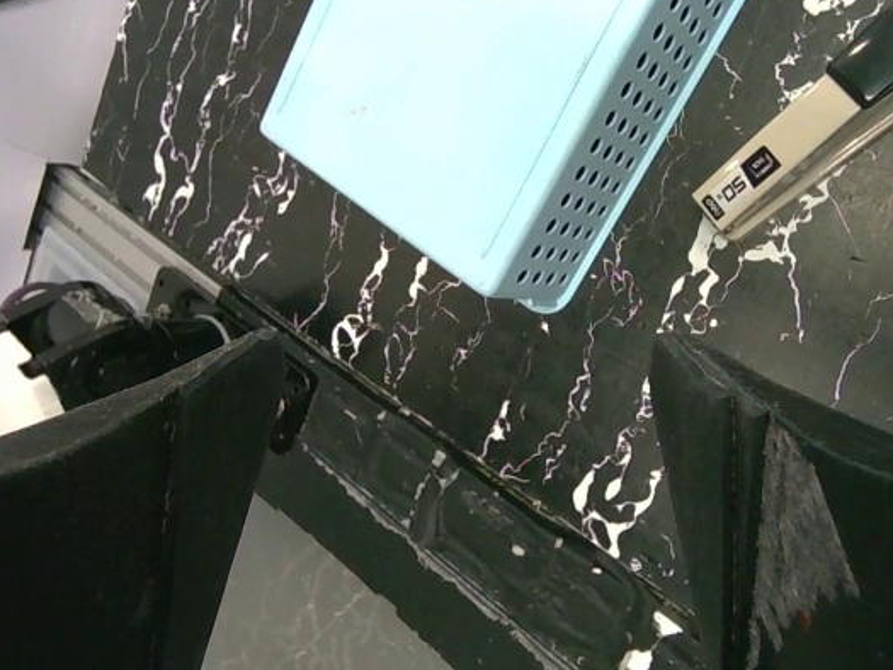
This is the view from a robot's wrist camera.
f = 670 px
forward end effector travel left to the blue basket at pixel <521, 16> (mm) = 212
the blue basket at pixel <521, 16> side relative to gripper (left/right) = right
